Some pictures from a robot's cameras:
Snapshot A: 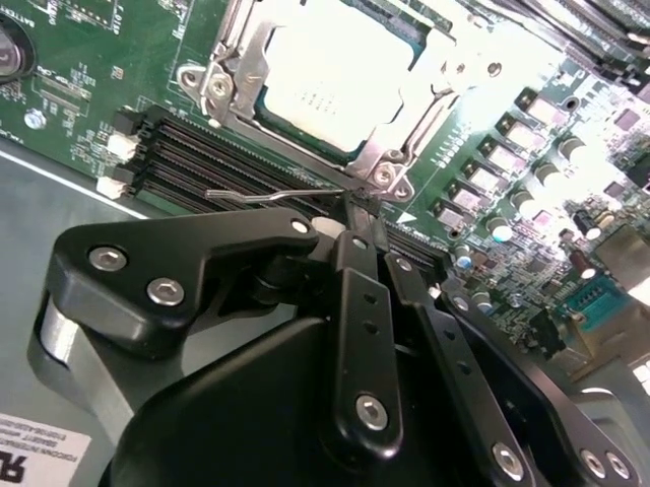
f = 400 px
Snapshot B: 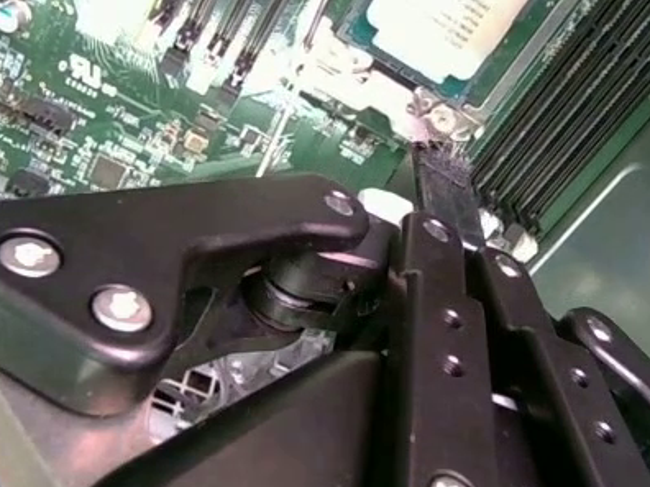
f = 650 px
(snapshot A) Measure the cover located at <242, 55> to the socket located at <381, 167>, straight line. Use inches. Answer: 2.5in.
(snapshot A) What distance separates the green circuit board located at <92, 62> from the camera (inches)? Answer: 5.8in.
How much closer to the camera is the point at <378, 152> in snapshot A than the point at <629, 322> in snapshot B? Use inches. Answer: 2.0in.
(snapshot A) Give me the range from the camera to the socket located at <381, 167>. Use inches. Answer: 6.1in.
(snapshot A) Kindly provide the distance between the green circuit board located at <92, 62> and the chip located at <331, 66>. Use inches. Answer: 3.6in.
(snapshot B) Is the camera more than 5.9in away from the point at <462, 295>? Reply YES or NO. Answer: NO.
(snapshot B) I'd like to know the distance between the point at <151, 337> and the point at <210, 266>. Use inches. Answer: 0.9in.
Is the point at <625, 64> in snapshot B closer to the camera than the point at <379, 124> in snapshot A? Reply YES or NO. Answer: NO.
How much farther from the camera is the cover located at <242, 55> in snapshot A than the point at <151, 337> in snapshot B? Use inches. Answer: 2.5in.
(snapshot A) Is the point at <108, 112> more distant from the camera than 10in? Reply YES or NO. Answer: NO.
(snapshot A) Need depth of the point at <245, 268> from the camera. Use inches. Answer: 3.9in.
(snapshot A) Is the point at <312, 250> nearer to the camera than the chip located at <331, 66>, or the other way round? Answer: The point at <312, 250>.
